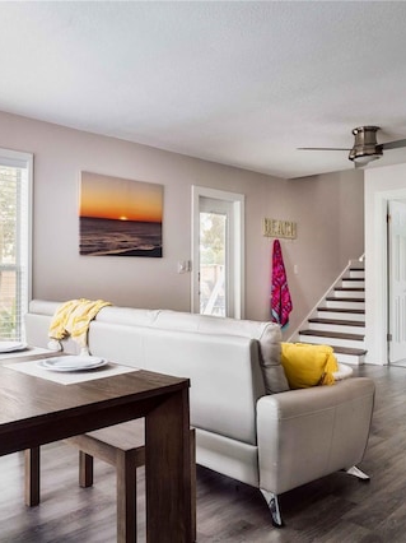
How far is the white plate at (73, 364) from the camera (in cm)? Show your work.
Edges: (39, 363), (108, 363)
True size ~ 24.1 cm
Size in the image = 108 - 39 = 69 px
Focal length ~ 490 px
Distance from the camera = focal length * true size / size in the image = 490 * 24.1 / 69 = 171.1 cm
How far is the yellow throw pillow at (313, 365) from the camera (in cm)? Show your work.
Edges: (281, 364), (338, 364)
True size ~ 26.9 cm
Size in the image = 338 - 281 = 57 px
Distance from the camera = focal length * true size / size in the image = 490 * 26.9 / 57 = 231.2 cm
